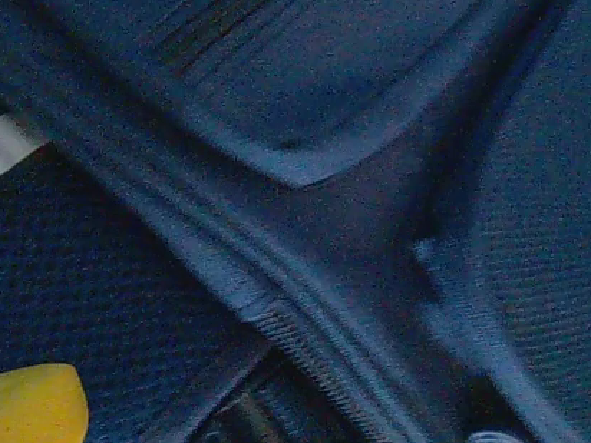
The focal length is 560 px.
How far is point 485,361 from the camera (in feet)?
0.411

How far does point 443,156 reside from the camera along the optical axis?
0.137m

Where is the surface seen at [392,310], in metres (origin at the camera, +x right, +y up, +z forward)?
(0.022, -0.020, 0.124)

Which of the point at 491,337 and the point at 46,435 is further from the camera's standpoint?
the point at 491,337

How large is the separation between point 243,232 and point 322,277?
0.019 m

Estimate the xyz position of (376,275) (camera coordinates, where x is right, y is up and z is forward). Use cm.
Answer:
(1.8, -1.2, 12.3)

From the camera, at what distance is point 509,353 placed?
0.397 feet

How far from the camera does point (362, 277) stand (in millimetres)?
121

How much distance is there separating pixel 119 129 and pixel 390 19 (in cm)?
7.1

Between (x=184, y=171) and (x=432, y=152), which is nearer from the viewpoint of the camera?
(x=184, y=171)

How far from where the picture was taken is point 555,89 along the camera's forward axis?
146mm

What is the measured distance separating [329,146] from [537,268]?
5.8cm

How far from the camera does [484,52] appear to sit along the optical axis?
0.482 ft

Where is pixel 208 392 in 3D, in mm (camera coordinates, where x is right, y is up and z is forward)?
(-19, -37, 125)

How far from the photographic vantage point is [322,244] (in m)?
0.119

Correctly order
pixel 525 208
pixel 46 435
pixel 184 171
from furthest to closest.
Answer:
pixel 525 208 > pixel 184 171 > pixel 46 435

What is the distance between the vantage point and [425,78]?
0.442 ft

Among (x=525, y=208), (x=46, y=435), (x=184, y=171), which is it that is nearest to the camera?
(x=46, y=435)

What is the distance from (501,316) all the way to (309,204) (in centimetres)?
5.0

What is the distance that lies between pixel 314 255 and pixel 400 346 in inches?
1.13

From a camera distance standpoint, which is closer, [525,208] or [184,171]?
[184,171]

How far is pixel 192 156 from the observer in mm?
113
